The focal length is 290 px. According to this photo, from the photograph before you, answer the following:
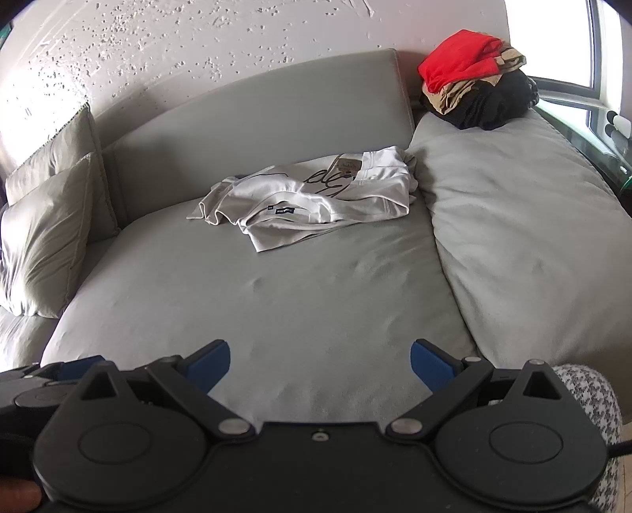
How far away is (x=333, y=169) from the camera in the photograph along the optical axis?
550 millimetres

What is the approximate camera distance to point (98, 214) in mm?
689

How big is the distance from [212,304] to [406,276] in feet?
0.806

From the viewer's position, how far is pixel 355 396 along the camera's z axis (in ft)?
0.727

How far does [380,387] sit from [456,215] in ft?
0.844

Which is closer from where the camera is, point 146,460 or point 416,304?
point 146,460

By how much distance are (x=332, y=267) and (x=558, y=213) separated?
29.0 centimetres

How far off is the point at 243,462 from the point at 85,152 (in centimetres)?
98.9

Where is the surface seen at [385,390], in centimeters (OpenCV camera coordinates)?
(5.3, 9.8, 22.1)

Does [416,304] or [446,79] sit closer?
[416,304]

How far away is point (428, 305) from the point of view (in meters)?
0.285

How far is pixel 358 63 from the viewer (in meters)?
0.524

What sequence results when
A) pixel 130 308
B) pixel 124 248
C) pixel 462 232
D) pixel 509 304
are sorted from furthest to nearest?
pixel 124 248
pixel 130 308
pixel 462 232
pixel 509 304

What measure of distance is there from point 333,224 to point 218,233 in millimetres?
222

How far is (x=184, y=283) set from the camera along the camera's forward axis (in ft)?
1.385

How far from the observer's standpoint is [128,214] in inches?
30.11

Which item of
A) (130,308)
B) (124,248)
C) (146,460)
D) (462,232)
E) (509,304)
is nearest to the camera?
(146,460)

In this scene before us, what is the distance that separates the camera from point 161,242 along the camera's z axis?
1.832 ft

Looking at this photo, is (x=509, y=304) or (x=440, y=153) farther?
(x=440, y=153)

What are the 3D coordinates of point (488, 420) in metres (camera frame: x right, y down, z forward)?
(0.038, 0.034, 0.052)

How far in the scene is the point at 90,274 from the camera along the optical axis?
57.7cm

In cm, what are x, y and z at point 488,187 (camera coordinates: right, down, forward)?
(22.9, -11.5, 33.9)

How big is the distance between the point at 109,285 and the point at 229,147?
1.394ft
